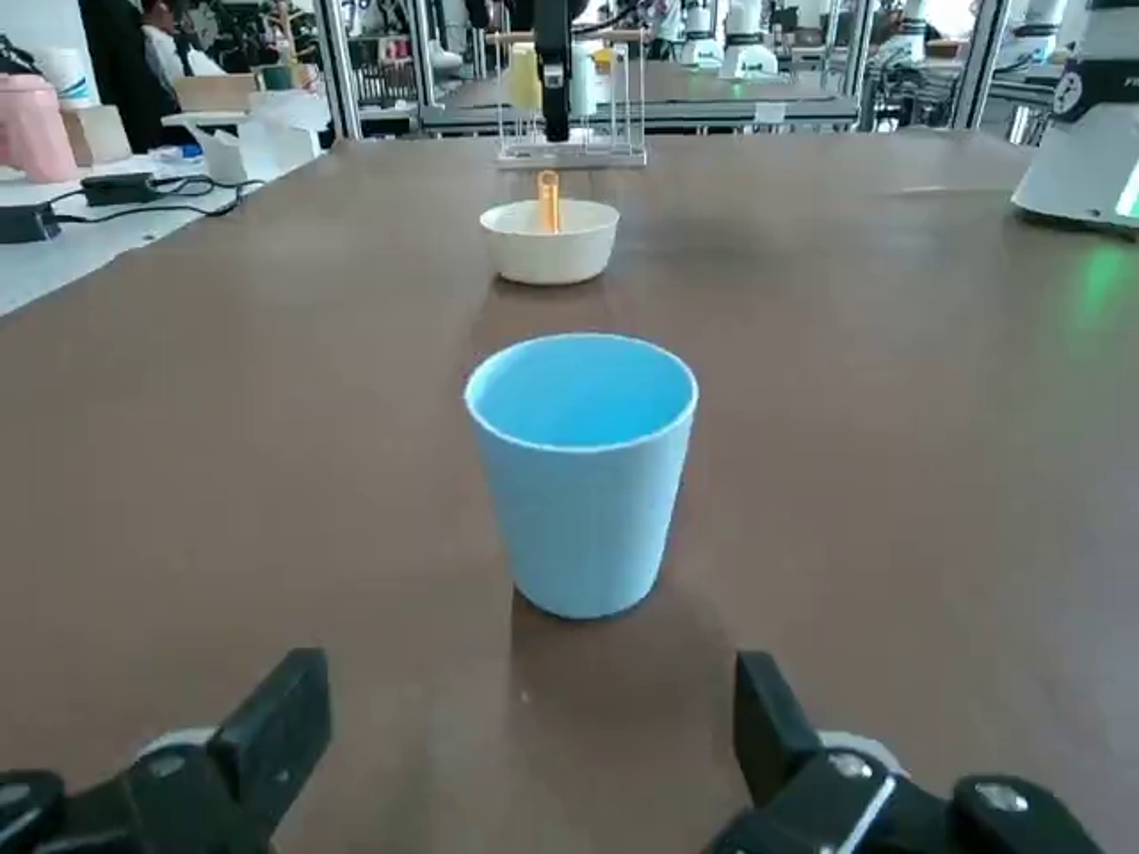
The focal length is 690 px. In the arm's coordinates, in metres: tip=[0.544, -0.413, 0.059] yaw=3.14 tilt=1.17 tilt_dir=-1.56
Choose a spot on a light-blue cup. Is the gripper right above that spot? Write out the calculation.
Light-blue cup: pixel (582, 417)
Where the gripper would land: (551, 818)
Gap right in the picture ≈ 0.011 m
Gap up in the picture ≈ 0.122 m
Picture right, in the arm's axes = (cos(yaw), sin(yaw)) = (cos(3.14), sin(3.14)) = (-1.000, 0.002)
Picture up, in the arm's axes = (-sin(yaw), cos(yaw)) = (-0.002, -1.000)
Move = gap right × picture right + gap up × picture up = 0.011 × (-1.000, 0.002) + 0.122 × (-0.002, -1.000) = (-0.011, -0.122) m
New position = tip + move = (0.544, -0.413) + (-0.011, -0.122) = (0.533, -0.535) m
Distance to move = √((-0.011)² + (-0.122)²) = 0.122 m
Lined up (within 0.02 m)? 0.122 ≥ 0.02, so no
